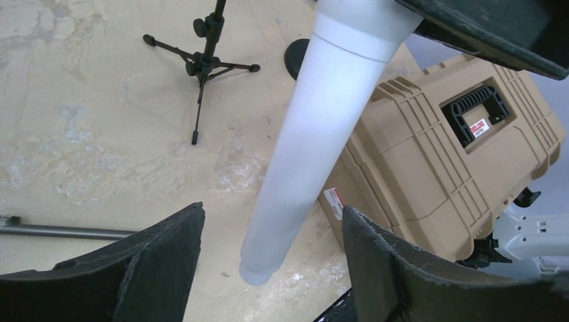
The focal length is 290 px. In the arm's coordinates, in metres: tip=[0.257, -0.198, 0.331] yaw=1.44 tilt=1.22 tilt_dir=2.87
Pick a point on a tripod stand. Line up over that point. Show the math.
Tripod stand: at (202, 63)
Going straight down, the gripper lands at: (258, 218)
Error right in the picture ≈ -0.037 m
Error up in the picture ≈ 0.260 m
Picture right, in the arm's axes = (cos(yaw), sin(yaw)) = (cos(1.44), sin(1.44)) = (0.130, 0.991)
Picture up, in the arm's axes = (-sin(yaw), cos(yaw)) = (-0.991, 0.130)
Move = error right * picture right + error up * picture up = -0.037 * (0.130, 0.991) + 0.260 * (-0.991, 0.130) = (-0.262, -0.003) m
Goal = tip + move = (0.257, -0.198) + (-0.262, -0.003) = (-0.005, -0.201) m
Length of the move = sqrt((-0.262)^2 + (-0.003)^2) = 0.262 m
Already lined up (within 0.02 m)? 0.262 >= 0.02, so no
